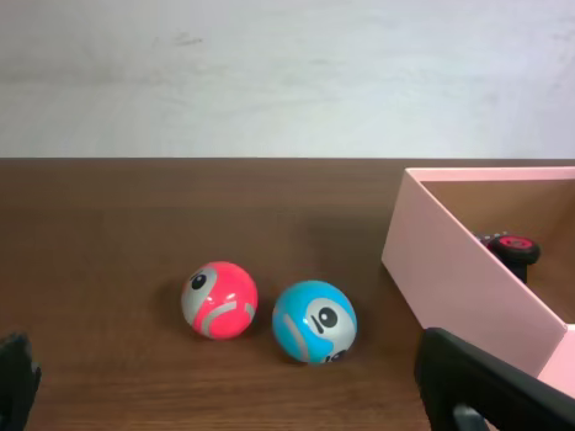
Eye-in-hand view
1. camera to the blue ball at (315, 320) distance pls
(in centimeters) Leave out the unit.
26.7
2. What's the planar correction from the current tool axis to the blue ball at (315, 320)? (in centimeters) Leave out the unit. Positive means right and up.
[5.7, -11.2]
